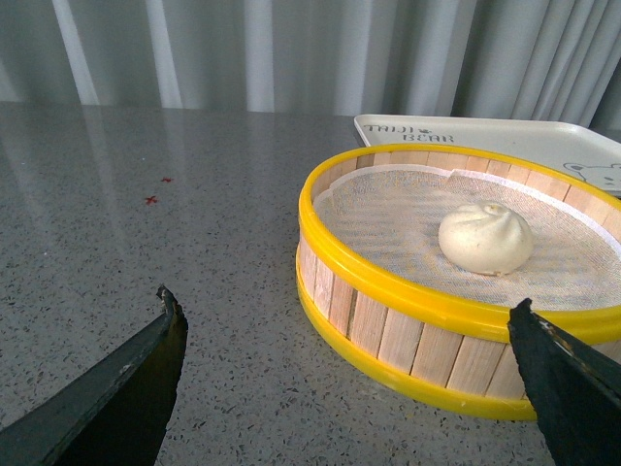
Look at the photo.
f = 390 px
- direct distance the point at 592,19–the white pleated bun near 485,239 (centimeters): 60
- the cream tray near 505,131 to the point at 196,113 dist (centimeters): 53
- camera-to-white pleated bun near 485,239 distance (centimeters): 24
- lens-to-cream tray near 505,131 distance (centimeters): 65
- the yellow-rimmed wooden steamer basket near 408,330 range from camera (centimeters): 19
